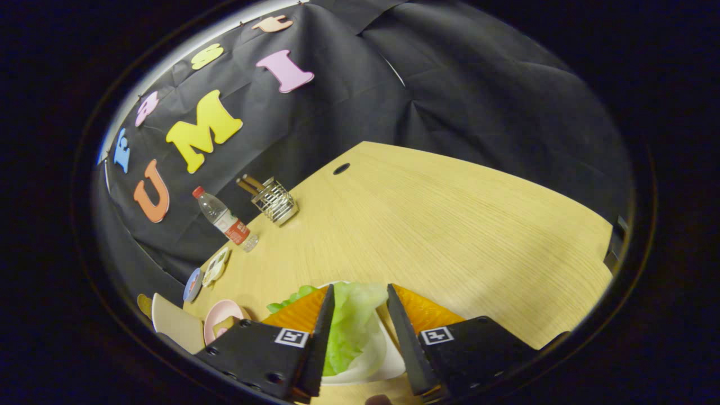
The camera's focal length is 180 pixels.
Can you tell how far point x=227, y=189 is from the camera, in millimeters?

645 mm

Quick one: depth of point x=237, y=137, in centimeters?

58.0 cm

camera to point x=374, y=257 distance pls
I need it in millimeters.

213 mm

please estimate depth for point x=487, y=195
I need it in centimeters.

19.1 cm

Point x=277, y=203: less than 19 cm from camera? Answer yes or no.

no

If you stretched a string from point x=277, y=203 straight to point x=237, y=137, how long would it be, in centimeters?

50.2 cm

